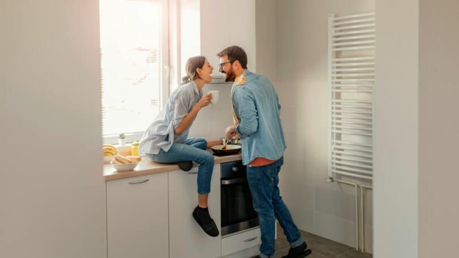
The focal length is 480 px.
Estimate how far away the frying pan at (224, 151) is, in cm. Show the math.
Opposite edges: (211, 150), (241, 149)
Real size ≈ 23.4 cm
Size in pixels = √((241 - 211)² + (150 - 149)²) = 30 px
Depth = focal length × real size / size in pixels = 480 × 23.4 / 30 = 374.4 cm
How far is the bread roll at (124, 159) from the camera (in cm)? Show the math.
Opposite edges: (114, 155), (131, 163)
Real size ≈ 12.4 cm
Size in pixels = √((131 - 114)² + (163 - 155)²) = 19 px
Depth = focal length × real size / size in pixels = 480 × 12.4 / 19 = 313.3 cm
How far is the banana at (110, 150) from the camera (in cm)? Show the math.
Opposite edges: (102, 150), (117, 150)
Real size ≈ 10.9 cm
Size in pixels = 117 - 102 = 15 px
Depth = focal length × real size / size in pixels = 480 × 10.9 / 15 = 348.8 cm
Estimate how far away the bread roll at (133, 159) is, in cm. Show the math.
Opposite edges: (126, 158), (141, 158)
Real size ≈ 10.3 cm
Size in pixels = 141 - 126 = 15 px
Depth = focal length × real size / size in pixels = 480 × 10.3 / 15 = 329.6 cm
